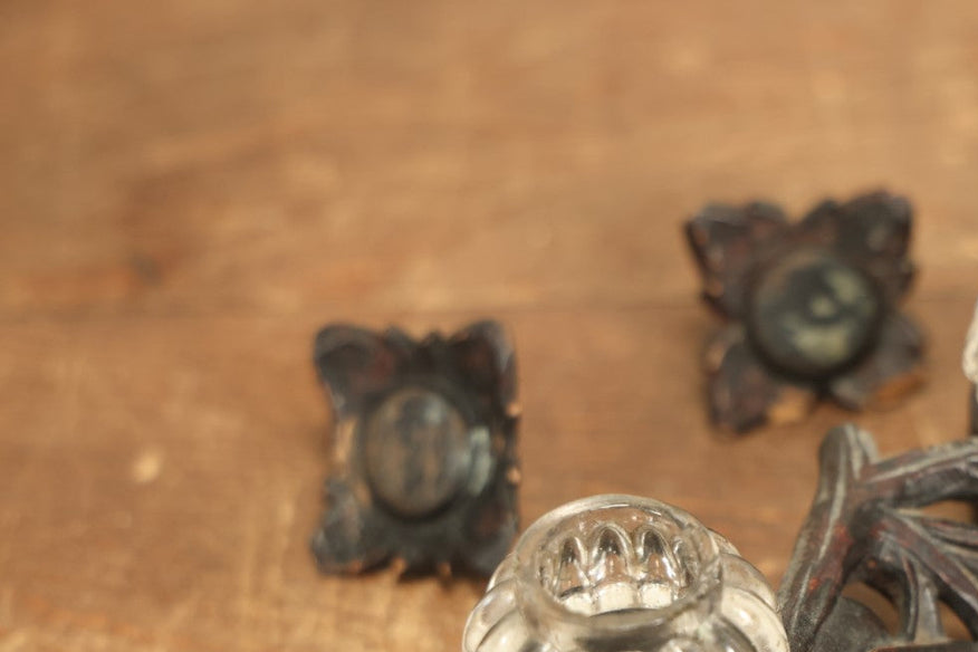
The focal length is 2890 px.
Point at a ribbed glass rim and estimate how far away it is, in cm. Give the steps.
Pixel: (631, 613)
Endpoints: (494, 578), (721, 562)
Size in pixels = √((721 − 494)² + (578 − 562)²) = 228 px
Real size ≈ 3.6 cm
Distance = focal length × real size / size in pixels = 2890 × 3.6 / 228 = 45.6 cm
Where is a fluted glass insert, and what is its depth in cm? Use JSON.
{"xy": [623, 641], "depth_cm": 44.2}
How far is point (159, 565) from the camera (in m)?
0.581
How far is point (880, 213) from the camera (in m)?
0.610
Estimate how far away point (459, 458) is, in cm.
56.3
